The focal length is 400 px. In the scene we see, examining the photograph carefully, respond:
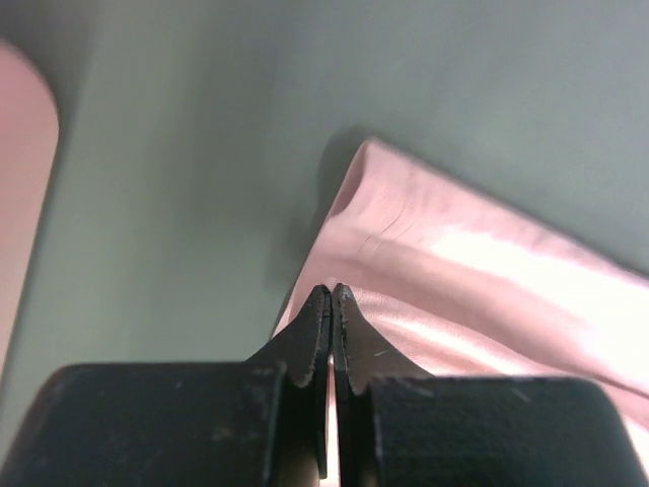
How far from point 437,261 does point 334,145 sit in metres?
0.068

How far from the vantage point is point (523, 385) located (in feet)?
0.108

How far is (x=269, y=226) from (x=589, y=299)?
0.161m

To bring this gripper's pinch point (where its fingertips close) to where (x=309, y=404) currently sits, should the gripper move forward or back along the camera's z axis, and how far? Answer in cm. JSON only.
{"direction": "back", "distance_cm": 10.1}

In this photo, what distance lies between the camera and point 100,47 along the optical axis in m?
0.133

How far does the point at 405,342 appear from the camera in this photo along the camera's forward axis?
0.582 feet

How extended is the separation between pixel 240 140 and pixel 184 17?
0.044 meters

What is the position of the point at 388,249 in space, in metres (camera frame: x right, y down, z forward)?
(0.025, 0.002, 0.171)

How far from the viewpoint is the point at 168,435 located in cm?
3.1

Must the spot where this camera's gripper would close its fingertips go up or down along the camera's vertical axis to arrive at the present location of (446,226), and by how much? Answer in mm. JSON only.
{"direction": "up", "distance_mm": 27}

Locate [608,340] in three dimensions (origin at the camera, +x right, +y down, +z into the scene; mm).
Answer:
(148, 51, 208)

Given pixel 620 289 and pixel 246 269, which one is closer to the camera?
pixel 246 269

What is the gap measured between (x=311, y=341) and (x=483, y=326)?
0.416ft

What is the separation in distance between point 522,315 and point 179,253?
0.538ft

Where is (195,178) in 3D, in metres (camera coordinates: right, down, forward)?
(-0.052, -0.026, 0.154)

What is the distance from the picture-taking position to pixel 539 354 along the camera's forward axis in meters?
0.207

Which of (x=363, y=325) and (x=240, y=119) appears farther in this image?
(x=240, y=119)

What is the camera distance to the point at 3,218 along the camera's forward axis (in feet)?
0.394

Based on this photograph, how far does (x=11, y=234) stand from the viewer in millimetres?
129

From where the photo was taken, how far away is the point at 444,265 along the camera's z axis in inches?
6.98

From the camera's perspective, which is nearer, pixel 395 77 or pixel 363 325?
pixel 363 325

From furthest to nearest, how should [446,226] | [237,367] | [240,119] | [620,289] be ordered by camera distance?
[620,289] > [446,226] > [240,119] > [237,367]

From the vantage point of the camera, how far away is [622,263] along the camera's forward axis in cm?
19.7

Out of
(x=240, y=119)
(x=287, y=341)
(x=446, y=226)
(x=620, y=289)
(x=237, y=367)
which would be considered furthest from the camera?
(x=620, y=289)

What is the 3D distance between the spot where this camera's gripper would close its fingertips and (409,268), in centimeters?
4.4

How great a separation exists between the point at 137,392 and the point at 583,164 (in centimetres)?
19.6

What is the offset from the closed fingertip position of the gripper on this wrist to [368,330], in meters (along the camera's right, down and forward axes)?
(0.009, 0.002, -0.051)
